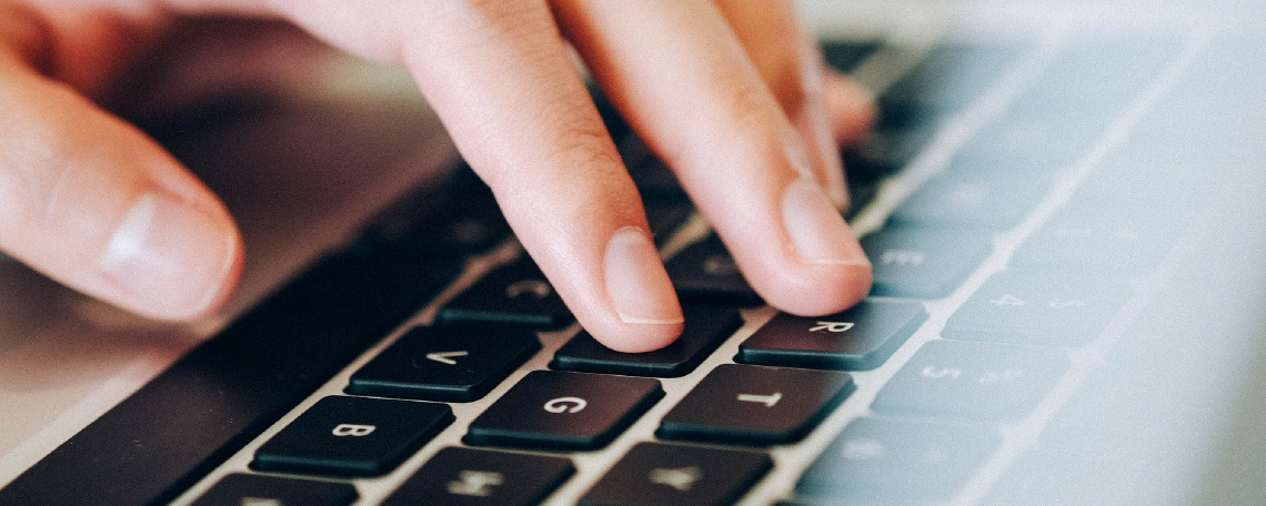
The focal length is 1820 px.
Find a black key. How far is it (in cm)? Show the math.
Pixel: (352, 435)
Edges: (255, 455), (451, 417)
Size in the image = sqrt((451 - 255)**2 + (455 - 417)**2) = 200 px
True size ~ 1.9 cm
Distance from the camera = focal length * true size / size in the image = 1820 * 1.9 / 200 = 17.3 cm
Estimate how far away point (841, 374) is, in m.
0.17
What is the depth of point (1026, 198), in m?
0.21
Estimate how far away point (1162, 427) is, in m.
0.16
